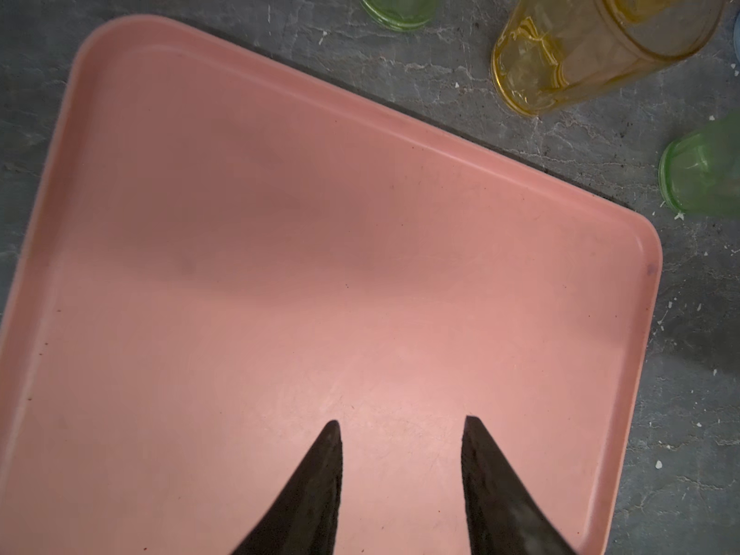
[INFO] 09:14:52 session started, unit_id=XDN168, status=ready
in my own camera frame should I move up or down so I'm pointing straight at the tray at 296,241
up

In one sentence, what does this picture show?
A gripper's two dark fingers reach over an empty pink tray on a dark grey surface, with yellow and green see-through glasses near the top and right edges.

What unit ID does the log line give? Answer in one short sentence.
The unit ID is XDN168.

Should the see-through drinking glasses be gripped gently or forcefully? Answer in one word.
Gently

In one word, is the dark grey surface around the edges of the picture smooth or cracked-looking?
Cracked

